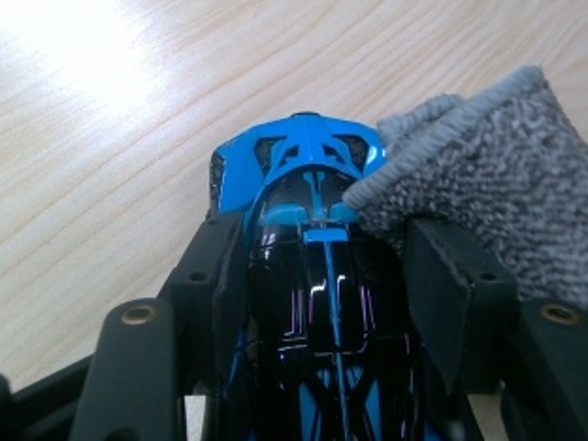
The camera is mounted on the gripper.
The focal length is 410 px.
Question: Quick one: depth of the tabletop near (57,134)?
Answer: 0.165 m.

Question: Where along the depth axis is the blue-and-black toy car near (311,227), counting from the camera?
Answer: 0.096 m.

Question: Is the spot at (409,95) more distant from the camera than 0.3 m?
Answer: No.

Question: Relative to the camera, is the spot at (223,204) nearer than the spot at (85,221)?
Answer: Yes.

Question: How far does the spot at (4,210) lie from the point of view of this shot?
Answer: 0.147 m.

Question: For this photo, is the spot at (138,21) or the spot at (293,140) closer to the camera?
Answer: The spot at (293,140).

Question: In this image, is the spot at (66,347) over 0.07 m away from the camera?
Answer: Yes.

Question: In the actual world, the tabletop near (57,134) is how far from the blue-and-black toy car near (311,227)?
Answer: 0.127 m.

